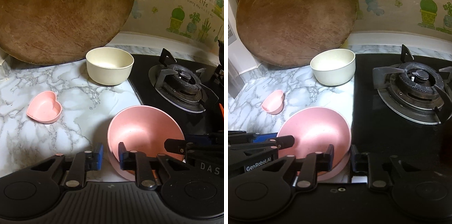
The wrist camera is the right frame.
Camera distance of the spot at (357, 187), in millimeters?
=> 54
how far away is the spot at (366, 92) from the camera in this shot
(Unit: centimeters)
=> 27.4
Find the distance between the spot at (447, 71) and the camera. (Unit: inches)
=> 8.3
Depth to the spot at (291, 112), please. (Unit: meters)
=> 0.282
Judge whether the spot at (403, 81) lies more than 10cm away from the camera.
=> yep
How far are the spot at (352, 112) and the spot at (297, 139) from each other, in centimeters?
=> 11.9
